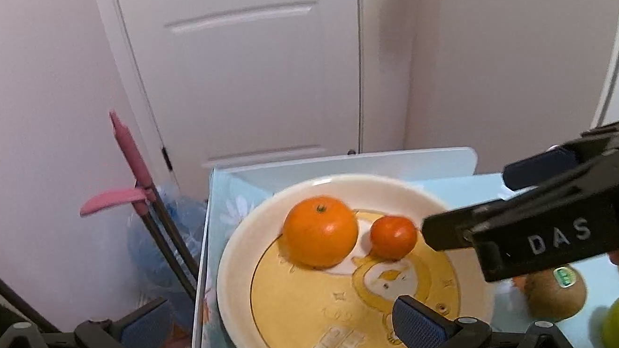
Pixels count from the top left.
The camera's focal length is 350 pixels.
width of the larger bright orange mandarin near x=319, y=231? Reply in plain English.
Maybe 5.6 centimeters.
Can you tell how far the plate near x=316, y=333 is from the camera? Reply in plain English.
Close to 23.7 centimeters.
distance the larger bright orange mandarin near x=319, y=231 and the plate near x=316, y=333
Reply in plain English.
roughly 7.3 centimeters
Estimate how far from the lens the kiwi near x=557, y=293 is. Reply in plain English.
I'd estimate 19.8 centimeters.
